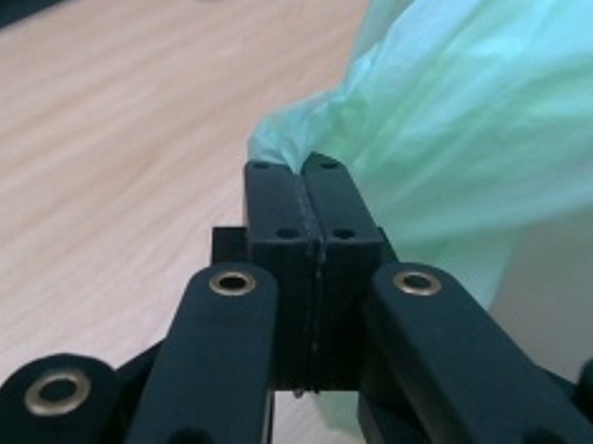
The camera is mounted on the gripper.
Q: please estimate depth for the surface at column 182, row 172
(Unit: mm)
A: 316 mm
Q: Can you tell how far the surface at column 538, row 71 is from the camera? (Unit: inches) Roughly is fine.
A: 5 in
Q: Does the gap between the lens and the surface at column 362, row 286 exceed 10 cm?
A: No
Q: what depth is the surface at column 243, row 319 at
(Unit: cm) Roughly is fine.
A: 7 cm
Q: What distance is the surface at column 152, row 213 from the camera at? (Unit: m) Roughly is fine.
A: 0.30 m
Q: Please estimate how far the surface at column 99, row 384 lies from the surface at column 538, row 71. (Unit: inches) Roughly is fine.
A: 4 in
